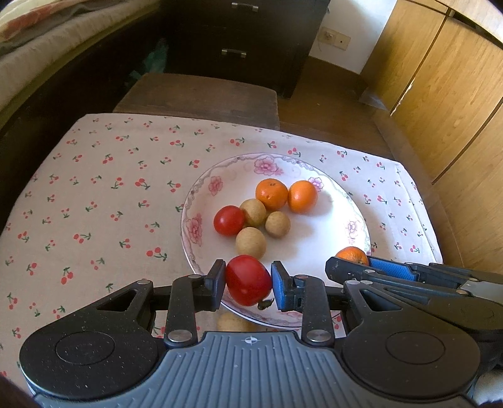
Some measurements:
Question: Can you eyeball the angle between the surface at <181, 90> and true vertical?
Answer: 88 deg.

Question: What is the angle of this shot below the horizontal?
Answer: 52 deg.

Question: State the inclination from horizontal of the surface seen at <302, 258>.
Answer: 1 deg.

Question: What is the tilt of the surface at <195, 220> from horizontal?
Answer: 48 deg.

